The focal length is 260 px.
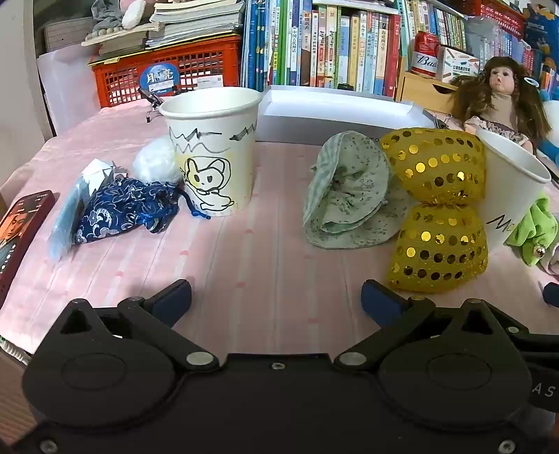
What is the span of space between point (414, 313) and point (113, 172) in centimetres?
27.2

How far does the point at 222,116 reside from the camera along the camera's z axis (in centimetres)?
15.1

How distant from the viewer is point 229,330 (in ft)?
0.443

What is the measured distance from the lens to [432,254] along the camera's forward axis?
13.7 centimetres

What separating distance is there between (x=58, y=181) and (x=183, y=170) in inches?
9.50

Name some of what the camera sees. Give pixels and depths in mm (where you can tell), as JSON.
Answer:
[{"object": "navy drawstring pouch", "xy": [129, 213], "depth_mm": 180}, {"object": "gold sequin bow", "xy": [437, 206], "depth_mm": 143}, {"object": "pink tablecloth", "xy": [245, 258], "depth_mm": 176}, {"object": "white fluffy ball", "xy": [154, 164], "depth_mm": 199}, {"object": "white box", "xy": [335, 115]}, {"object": "doodled cup", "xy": [213, 150], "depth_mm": 167}]

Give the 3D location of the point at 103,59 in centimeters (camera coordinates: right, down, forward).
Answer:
(-41.5, -38.2, 43.0)

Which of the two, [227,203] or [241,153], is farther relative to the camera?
[227,203]

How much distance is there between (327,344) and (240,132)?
14.3 centimetres

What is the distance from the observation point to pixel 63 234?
15.3 centimetres

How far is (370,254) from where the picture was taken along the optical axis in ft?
0.589

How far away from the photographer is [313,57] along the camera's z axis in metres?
0.513

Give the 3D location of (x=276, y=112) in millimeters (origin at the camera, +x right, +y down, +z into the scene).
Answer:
(-2, -183, 418)

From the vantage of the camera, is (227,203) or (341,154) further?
(227,203)

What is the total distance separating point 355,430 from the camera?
0.038 m

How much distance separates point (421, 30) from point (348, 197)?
24.52 inches

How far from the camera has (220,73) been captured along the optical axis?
495mm
